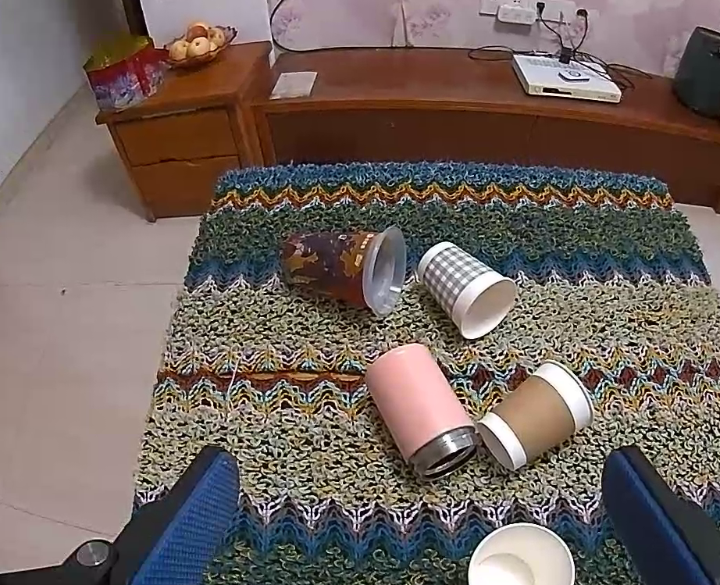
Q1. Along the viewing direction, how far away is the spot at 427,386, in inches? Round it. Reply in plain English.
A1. In camera coordinates, the spot at 427,386 has a depth of 15 inches.

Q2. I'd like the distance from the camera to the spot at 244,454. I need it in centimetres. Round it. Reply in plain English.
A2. The spot at 244,454 has a depth from the camera of 41 centimetres.

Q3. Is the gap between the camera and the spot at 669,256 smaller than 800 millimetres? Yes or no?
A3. yes

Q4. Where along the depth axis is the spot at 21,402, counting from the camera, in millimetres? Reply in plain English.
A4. In this image, the depth of the spot at 21,402 is roughly 1179 millimetres.

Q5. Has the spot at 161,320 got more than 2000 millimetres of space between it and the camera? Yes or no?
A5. no

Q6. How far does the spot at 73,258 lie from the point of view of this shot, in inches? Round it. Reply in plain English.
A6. Seen from the camera, the spot at 73,258 lies at a depth of 60 inches.

